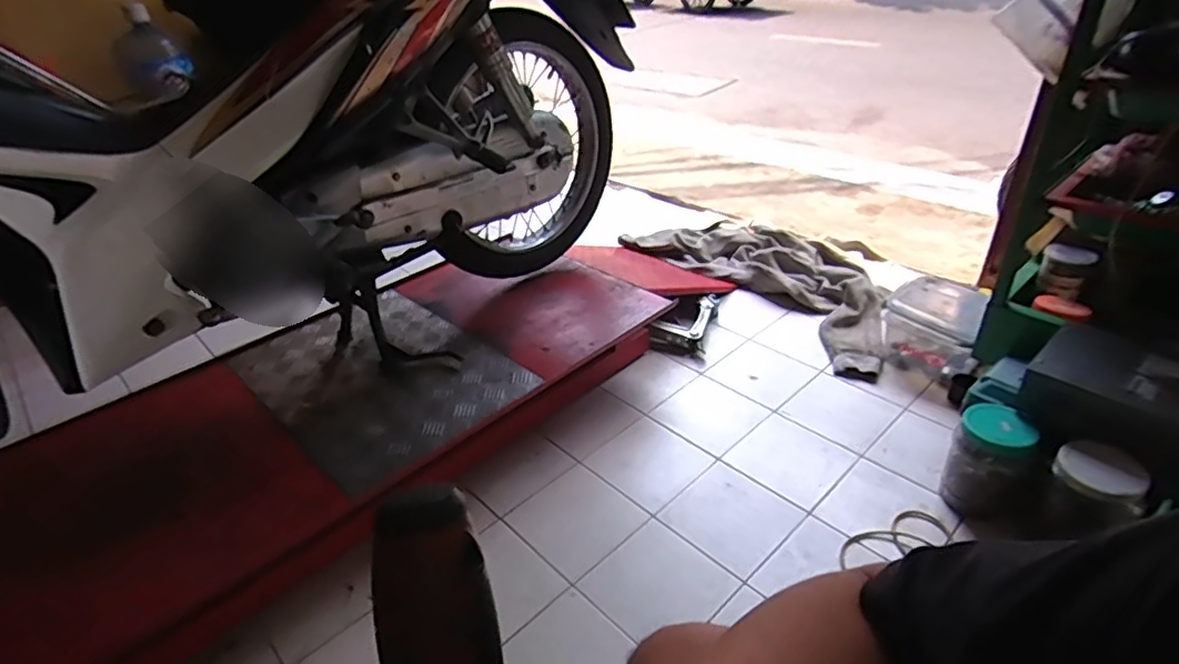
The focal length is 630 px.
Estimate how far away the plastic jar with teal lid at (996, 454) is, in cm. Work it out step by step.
Opposite edges: (987, 403), (987, 518)
Actual size ≈ 20.7 cm
Size in pixels = 518 − 403 = 115 px
Distance = focal length × actual size ÷ size in pixels = 630 × 20.7 ÷ 115 = 113.4 cm
